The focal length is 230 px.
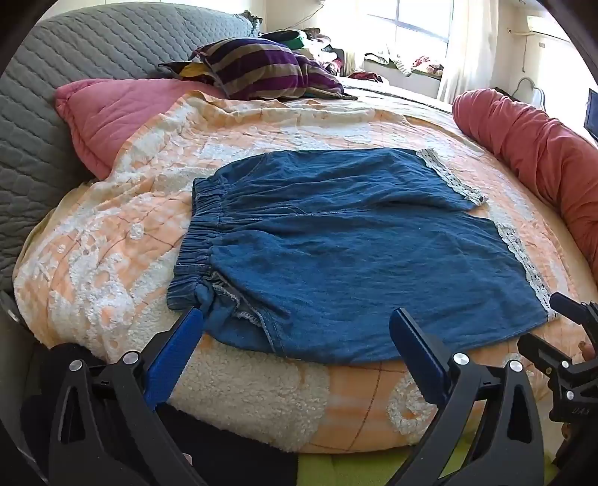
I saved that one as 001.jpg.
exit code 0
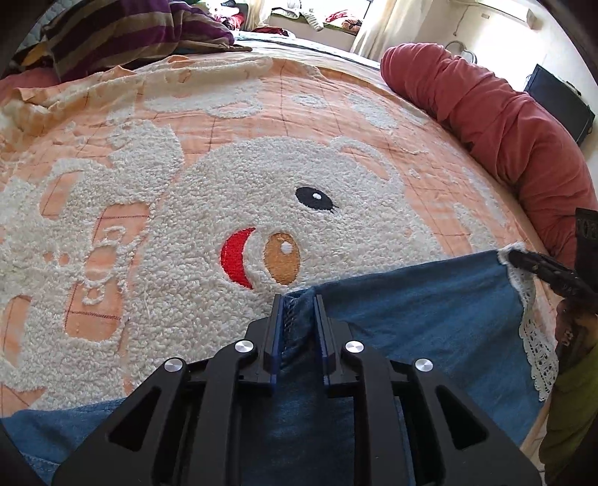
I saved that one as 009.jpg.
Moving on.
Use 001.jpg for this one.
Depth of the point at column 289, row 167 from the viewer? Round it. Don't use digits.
Thirty-four centimetres
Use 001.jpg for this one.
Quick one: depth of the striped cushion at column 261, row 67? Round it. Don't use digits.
Fifty-five centimetres
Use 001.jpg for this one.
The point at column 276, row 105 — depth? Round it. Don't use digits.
Fifty-six centimetres
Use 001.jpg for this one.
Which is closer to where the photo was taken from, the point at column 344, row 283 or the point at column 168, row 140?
The point at column 344, row 283
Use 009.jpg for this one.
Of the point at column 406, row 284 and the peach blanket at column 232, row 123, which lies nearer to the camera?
The point at column 406, row 284
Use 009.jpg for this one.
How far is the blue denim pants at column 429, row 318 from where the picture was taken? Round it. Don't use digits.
Thirteen centimetres
